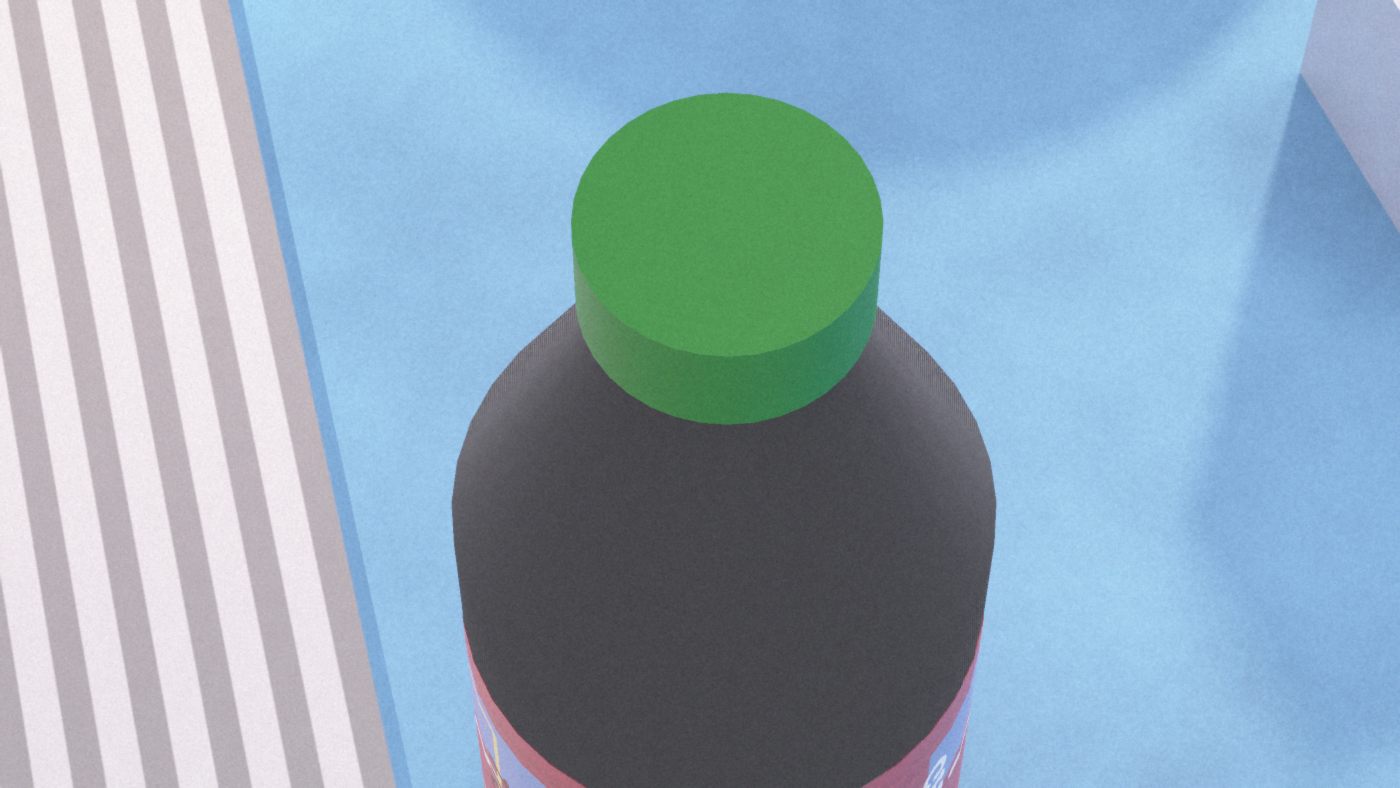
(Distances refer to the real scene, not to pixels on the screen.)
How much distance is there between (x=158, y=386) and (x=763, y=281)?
40.34 inches

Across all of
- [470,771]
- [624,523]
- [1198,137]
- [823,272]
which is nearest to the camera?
[823,272]

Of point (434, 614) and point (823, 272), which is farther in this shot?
point (434, 614)

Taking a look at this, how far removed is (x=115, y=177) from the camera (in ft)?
4.566

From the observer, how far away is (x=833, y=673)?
37.7 cm

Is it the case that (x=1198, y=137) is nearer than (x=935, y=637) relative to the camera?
No

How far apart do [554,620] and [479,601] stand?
1.3cm

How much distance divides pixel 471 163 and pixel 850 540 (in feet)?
0.714

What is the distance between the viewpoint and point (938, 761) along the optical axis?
41.4 centimetres

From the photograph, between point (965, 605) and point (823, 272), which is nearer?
point (823, 272)

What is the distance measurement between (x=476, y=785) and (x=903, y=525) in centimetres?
16.1

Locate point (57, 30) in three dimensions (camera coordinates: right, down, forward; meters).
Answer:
(-0.254, -0.144, 1.426)

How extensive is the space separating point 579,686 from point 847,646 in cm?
2.9

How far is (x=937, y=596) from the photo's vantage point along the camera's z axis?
1.253ft

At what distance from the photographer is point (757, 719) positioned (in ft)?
1.239

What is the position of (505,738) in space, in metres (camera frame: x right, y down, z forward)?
(-0.022, 0.039, 0.408)

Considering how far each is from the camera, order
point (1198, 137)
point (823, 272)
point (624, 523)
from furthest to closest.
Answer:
point (1198, 137) > point (624, 523) > point (823, 272)

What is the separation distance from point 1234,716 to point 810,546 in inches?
6.91

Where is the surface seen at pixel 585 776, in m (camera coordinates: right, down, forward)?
(-0.013, 0.042, 0.396)

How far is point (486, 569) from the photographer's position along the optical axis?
0.385 m

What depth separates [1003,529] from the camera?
21.29 inches

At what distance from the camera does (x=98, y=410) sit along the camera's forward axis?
1.340 m

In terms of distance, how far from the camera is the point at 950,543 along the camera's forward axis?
15.05 inches
